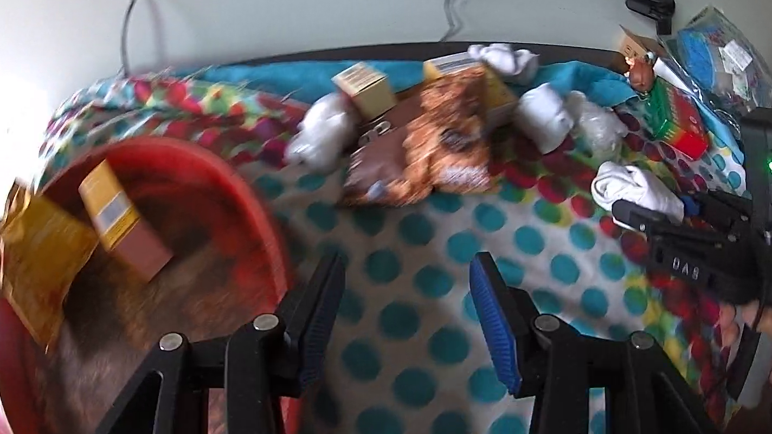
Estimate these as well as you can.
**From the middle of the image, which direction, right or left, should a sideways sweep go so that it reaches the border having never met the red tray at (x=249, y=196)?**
right

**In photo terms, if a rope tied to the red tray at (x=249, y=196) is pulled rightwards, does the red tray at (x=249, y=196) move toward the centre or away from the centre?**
toward the centre

